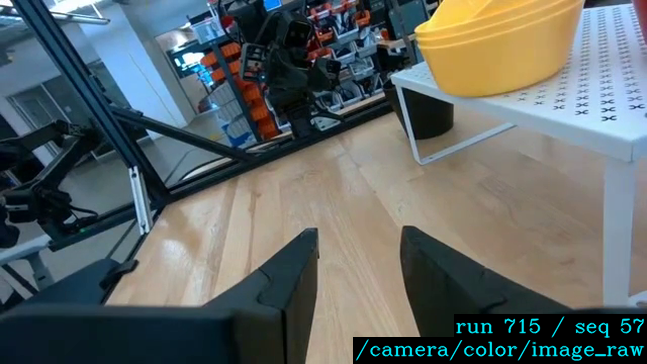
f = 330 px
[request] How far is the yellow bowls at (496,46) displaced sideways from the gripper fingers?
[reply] 0.107 metres to the right
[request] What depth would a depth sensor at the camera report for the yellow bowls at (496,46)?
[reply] 0.223 metres
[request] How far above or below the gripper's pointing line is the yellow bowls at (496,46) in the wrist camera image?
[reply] 0.066 metres up
